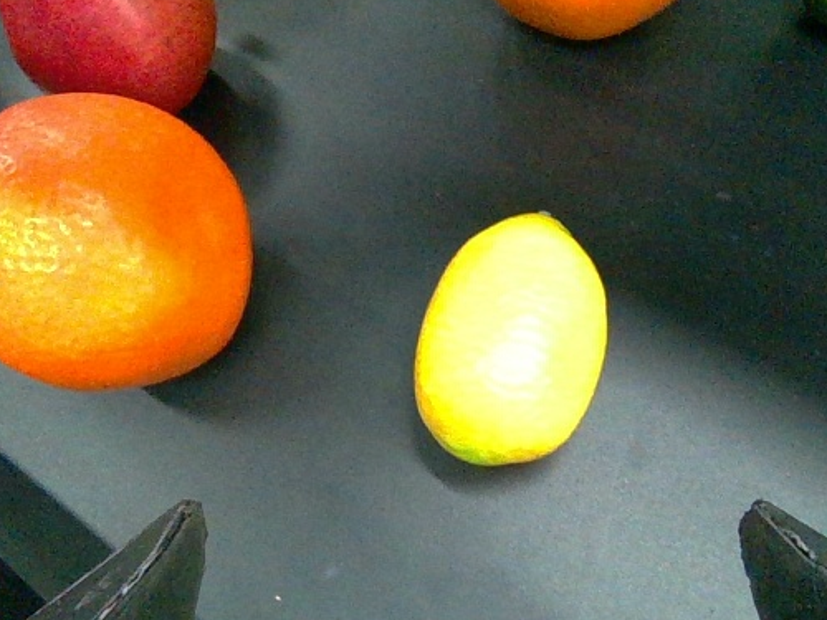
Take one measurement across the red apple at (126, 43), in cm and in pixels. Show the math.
Actual size ≈ 7.4 cm
Edges: (9, 43), (215, 43)
Apparent size = 215 − 9 = 206 px
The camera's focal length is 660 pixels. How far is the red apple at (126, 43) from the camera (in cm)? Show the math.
Depth = focal length × actual size / apparent size = 660 × 7.4 / 206 = 23.7 cm
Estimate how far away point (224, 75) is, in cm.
29.3
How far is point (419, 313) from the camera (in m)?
0.24
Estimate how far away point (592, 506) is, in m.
0.21
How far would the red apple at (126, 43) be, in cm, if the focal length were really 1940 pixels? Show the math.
Depth = focal length × actual size / apparent size = 1940 × 7.4 / 206 = 69.7 cm
